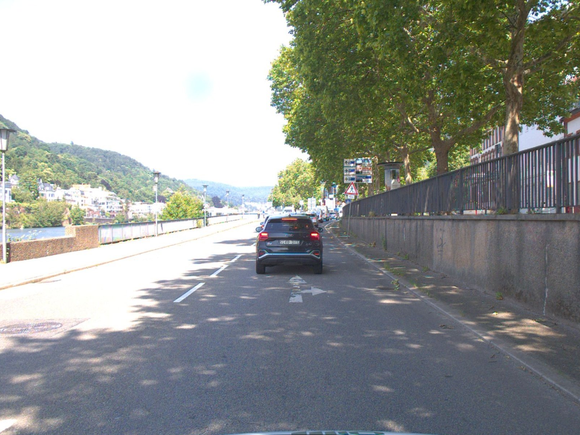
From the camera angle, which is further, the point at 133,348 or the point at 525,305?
the point at 525,305

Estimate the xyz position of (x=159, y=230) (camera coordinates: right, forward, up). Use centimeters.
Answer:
(-942, 4248, -88)

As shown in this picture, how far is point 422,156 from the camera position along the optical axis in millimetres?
58295

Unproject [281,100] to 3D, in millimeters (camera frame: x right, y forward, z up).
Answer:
(-607, 41827, 7938)

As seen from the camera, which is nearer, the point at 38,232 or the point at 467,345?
the point at 467,345

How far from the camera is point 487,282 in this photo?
36.1ft

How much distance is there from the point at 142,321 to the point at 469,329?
14.9ft

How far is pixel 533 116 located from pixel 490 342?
2827cm

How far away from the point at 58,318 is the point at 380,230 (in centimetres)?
1767

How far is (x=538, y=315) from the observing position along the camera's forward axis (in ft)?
26.8

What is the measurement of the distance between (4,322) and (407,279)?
8.12 meters

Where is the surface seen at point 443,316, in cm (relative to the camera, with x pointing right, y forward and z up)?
(232, 878, -142)

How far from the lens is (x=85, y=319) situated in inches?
352

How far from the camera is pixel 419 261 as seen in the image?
16964 millimetres

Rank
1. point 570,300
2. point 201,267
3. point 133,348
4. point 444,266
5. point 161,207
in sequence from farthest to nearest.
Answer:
1. point 161,207
2. point 201,267
3. point 444,266
4. point 570,300
5. point 133,348

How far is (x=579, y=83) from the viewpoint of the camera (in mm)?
28108

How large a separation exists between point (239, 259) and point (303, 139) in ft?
65.0

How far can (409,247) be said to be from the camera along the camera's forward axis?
18.7 metres

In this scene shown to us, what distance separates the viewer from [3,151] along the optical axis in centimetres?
1935

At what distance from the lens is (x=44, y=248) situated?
2260 cm

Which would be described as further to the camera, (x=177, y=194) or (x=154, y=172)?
(x=177, y=194)

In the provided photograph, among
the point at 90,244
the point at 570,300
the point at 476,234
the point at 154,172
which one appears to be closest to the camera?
the point at 570,300

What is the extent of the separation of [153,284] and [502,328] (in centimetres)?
827
